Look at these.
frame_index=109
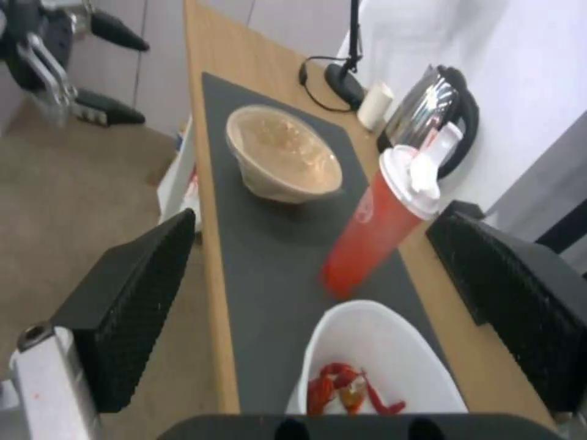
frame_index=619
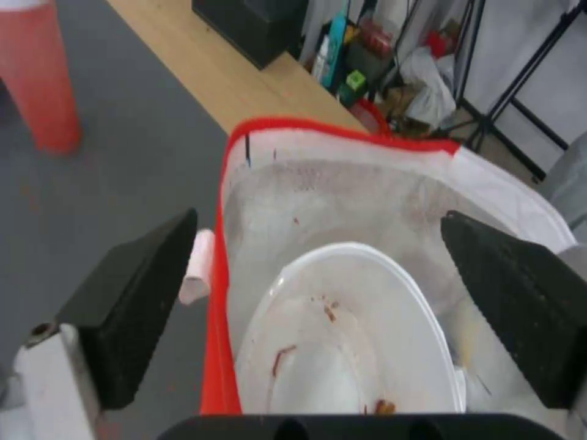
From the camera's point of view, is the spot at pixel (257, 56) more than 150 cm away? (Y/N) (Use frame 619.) N
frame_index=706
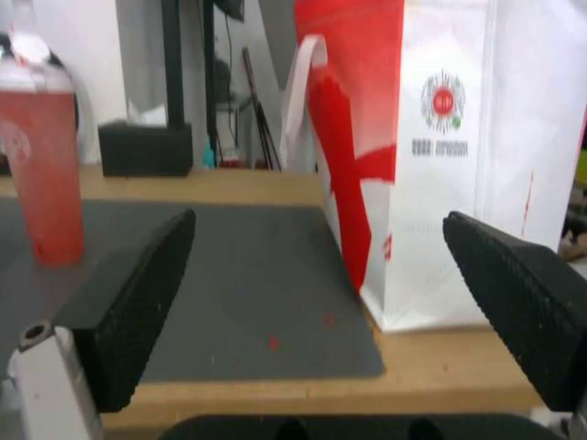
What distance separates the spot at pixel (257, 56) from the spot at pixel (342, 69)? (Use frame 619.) 55.8 cm
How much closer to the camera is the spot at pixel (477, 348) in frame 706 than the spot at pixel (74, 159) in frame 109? 92.8 cm
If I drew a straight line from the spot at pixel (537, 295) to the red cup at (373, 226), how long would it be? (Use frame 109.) 31.9 cm
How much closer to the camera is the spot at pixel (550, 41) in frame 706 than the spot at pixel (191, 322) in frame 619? 9.9 cm
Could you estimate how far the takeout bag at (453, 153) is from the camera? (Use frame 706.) 30.3 cm
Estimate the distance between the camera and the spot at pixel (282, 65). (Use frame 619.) 69.3 cm
